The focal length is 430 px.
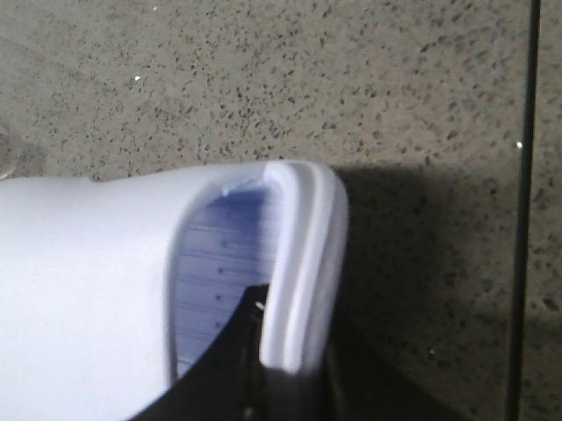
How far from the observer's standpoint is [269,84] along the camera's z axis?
19.2 cm

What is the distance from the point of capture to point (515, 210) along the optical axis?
0.122 meters

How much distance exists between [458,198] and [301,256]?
0.069m

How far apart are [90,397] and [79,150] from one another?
0.581 ft

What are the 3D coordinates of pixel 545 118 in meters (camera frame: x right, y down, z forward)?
(0.075, -0.023, 0.123)

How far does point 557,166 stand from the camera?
0.388 ft

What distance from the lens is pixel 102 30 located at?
30.1 centimetres

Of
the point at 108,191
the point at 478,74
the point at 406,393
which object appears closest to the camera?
the point at 406,393

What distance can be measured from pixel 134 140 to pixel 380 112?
0.149m

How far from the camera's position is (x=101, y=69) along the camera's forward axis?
289 mm

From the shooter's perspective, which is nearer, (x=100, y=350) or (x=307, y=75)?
(x=100, y=350)

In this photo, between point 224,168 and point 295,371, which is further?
point 224,168

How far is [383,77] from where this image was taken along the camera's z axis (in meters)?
0.157

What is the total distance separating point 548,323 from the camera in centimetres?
11.2

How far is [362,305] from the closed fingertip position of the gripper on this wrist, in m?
0.036

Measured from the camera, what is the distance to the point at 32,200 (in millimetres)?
179

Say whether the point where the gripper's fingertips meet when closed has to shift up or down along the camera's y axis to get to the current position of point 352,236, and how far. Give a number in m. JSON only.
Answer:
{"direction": "up", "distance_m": 0.019}

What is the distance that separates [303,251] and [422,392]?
3.2cm

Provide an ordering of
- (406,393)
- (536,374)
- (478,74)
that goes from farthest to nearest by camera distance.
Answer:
(478,74) → (536,374) → (406,393)

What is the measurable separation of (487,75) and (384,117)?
34 millimetres

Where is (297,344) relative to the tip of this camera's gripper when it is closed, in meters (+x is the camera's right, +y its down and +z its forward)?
(0.001, -0.004, -0.034)

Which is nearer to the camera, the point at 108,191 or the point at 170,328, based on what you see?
the point at 170,328

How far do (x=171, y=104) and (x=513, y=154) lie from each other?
16.8 cm

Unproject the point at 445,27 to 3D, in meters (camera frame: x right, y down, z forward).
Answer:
(0.056, -0.058, 0.147)

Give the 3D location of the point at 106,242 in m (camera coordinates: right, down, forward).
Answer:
(-0.059, 0.015, 0.151)

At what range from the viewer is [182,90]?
9.04 inches

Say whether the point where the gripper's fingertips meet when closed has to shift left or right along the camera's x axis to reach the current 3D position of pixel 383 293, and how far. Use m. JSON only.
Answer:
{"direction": "right", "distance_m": 0.031}
